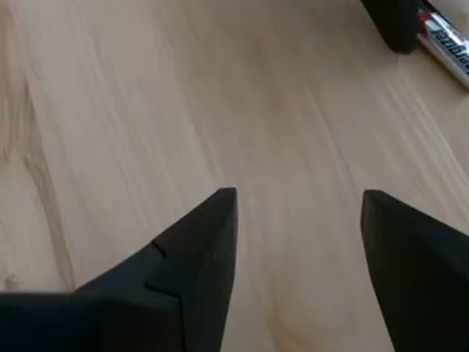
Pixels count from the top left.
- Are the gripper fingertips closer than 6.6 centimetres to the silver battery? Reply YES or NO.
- NO.
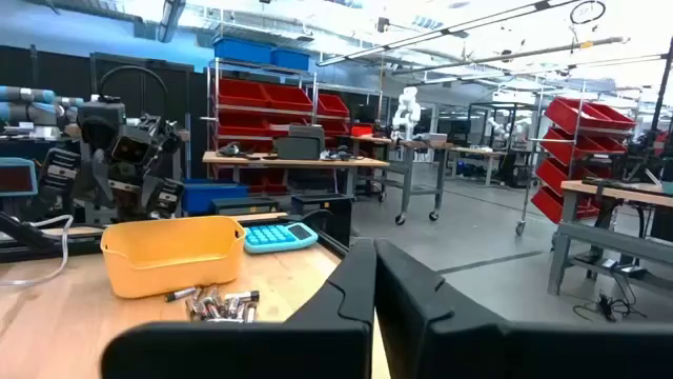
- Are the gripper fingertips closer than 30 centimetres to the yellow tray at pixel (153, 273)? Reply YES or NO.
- NO.
